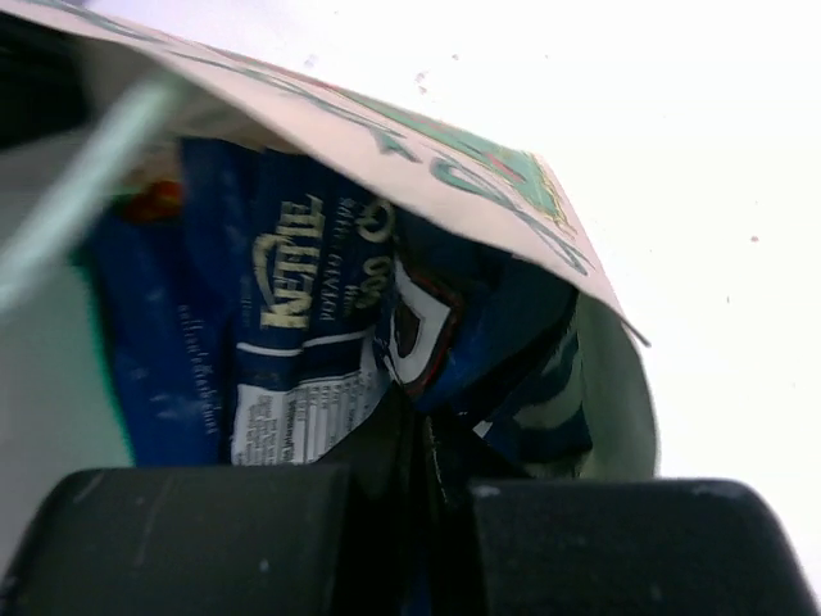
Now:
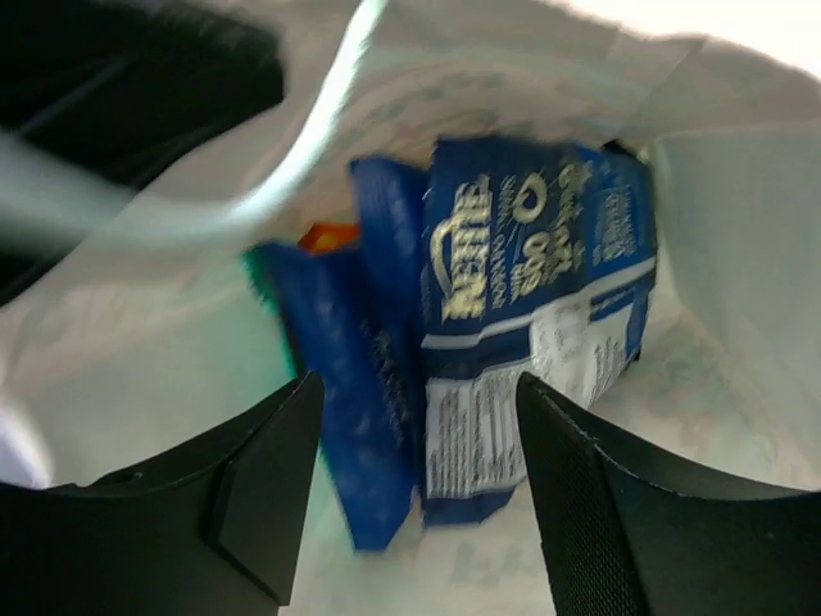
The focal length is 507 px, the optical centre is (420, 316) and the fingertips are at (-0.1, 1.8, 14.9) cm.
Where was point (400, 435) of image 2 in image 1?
[212, 423]
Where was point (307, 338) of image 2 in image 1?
[118, 311]
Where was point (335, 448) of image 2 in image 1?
[138, 428]
